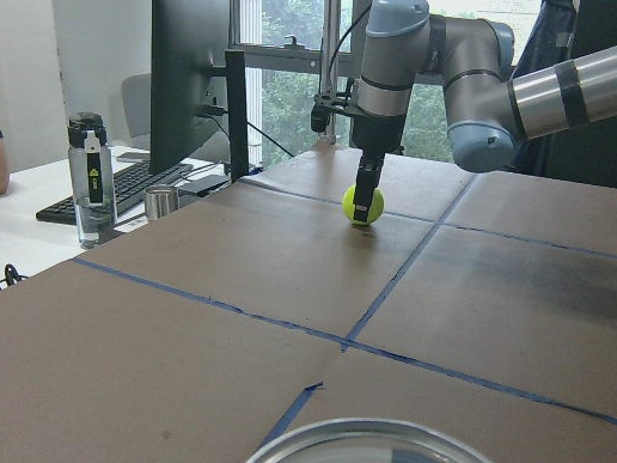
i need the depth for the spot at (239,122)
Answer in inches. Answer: 48 inches
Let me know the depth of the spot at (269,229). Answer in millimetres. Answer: 882 millimetres
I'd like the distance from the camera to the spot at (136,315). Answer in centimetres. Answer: 63 centimetres
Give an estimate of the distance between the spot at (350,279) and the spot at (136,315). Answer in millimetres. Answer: 268 millimetres
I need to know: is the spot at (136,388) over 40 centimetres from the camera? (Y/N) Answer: Y
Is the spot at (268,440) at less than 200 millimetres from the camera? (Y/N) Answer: N
